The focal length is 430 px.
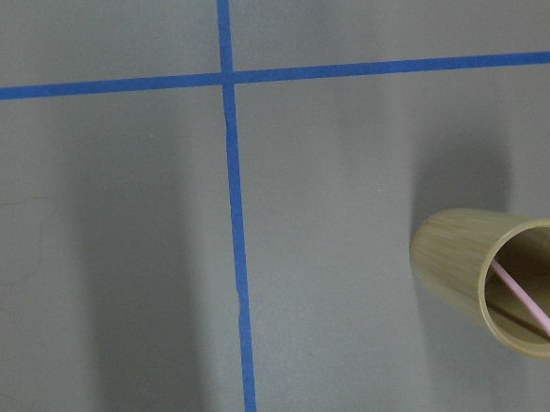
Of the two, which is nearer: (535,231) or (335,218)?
(535,231)

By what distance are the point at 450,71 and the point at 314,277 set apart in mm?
209

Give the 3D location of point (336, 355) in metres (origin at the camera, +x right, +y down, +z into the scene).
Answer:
(0.053, 0.130, 0.377)

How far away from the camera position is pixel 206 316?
1.229ft

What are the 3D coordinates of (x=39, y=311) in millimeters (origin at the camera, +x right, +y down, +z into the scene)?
(-201, 90, 374)

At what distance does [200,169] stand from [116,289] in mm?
125

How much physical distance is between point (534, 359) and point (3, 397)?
465mm

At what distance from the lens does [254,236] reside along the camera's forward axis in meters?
0.371

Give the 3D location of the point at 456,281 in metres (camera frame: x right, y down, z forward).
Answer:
(0.117, 0.048, 0.278)

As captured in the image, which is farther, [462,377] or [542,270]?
[462,377]

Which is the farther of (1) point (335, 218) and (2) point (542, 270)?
(1) point (335, 218)

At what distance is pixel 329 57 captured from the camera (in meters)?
0.363

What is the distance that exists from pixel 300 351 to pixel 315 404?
50mm

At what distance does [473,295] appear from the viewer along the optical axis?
0.253 m

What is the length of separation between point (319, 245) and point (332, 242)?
12mm

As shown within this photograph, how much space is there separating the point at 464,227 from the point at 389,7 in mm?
195

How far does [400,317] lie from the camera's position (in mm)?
376

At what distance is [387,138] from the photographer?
36.7 centimetres

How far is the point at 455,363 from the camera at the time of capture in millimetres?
378

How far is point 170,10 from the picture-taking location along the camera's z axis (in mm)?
360

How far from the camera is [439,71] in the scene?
36.4 centimetres
